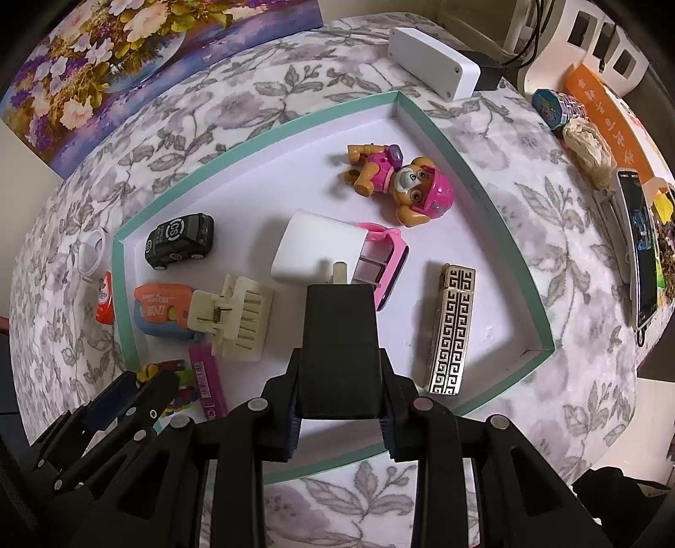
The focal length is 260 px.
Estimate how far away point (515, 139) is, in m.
0.178
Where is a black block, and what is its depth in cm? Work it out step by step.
Position in the image: (339, 350)
Endpoints: (300, 351), (379, 351)
Size in the image = 379 − 300 = 79 px
Actual size ≈ 2.8 cm
Distance = focal length × actual size ÷ size in the image = 260 × 2.8 ÷ 79 = 9.2 cm
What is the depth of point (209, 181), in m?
0.186
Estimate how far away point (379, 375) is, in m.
0.087
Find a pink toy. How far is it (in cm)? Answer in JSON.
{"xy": [384, 266], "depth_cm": 14.8}
